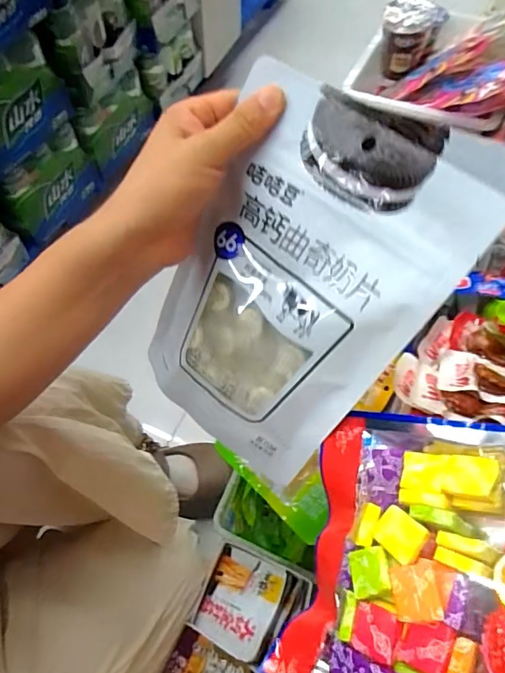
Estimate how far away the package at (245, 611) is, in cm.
55.4
